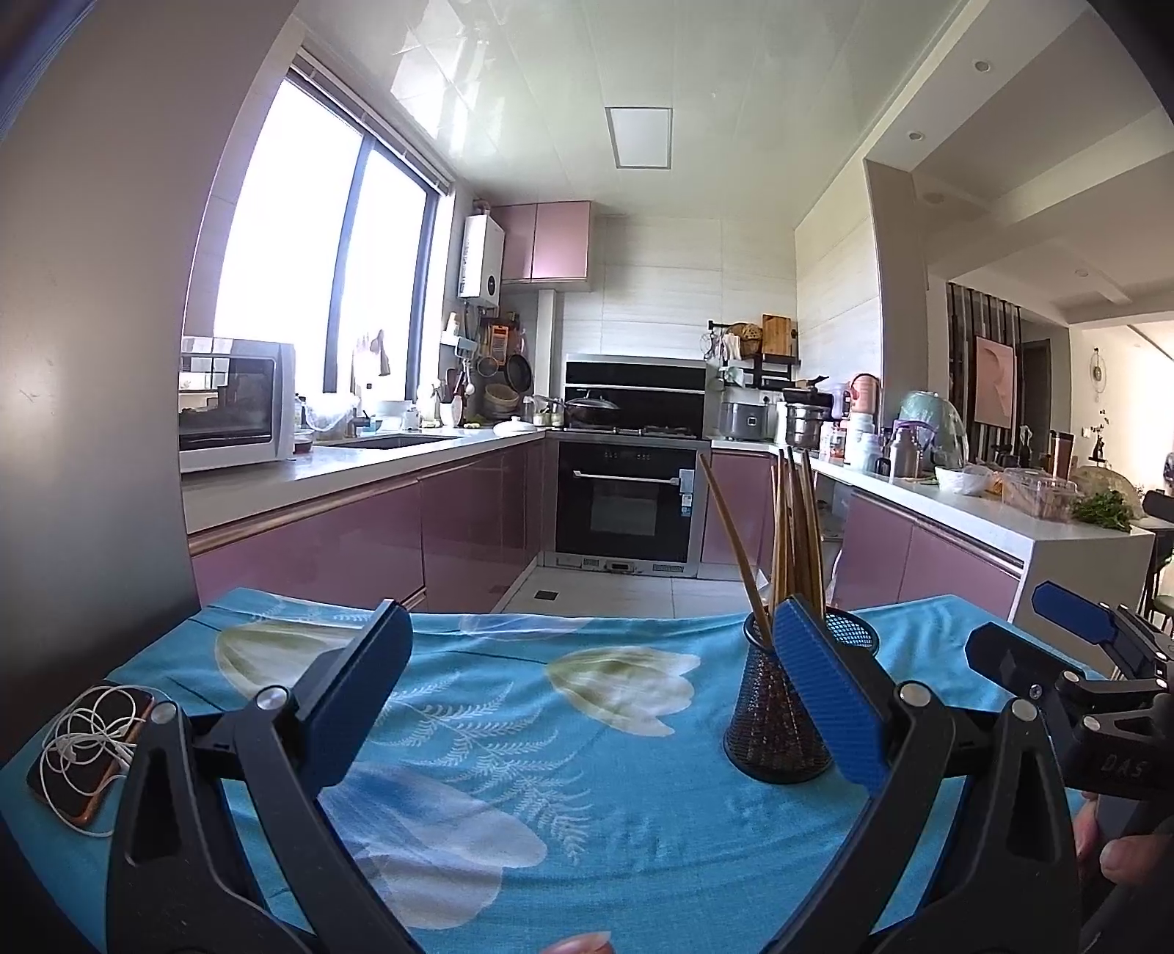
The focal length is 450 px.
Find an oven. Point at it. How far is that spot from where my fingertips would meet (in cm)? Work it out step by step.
Where the fingertips would meet: at (590, 592), depth ≈ 13.1 cm
Oven: at (629, 494), depth ≈ 250.4 cm
Forward = object depth − fingertip depth = 250.4 − 13.1 = 237.3 cm
Right of the fingertips ≈ 21.2 cm
Down from the fingertips ≈ 8.0 cm
Distance = √(forward² + right² + down²) = √(237.3² + 21.2² + 8.0²) = 238.4 cm
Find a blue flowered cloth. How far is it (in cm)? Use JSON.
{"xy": [540, 787], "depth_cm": 22.6}
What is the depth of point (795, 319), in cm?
276.2
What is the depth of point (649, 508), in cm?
250.0
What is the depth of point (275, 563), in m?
0.608
